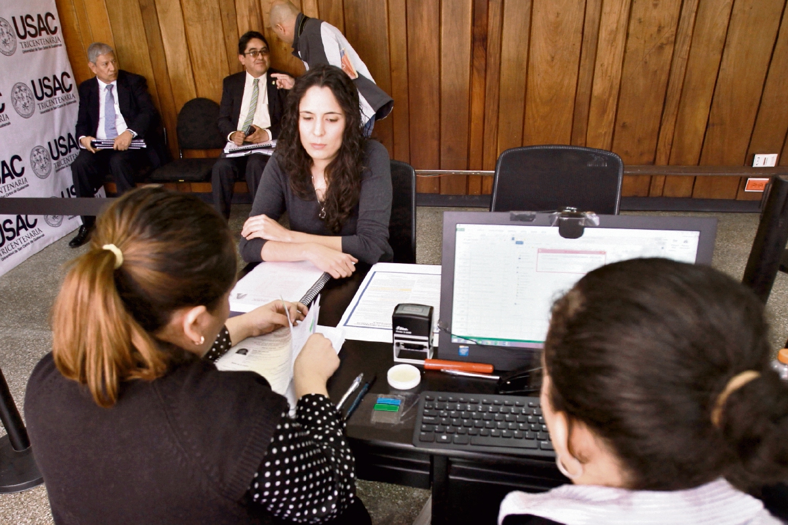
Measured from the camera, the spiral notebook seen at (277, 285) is 152.9 cm away.
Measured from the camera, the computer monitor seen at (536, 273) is 110.4 cm away.
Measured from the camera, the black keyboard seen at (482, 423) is 103.6 cm away.
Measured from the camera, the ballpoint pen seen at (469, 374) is 116.6 cm away.
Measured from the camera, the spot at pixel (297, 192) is 180.9 cm away.
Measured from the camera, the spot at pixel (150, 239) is 87.9 cm away.
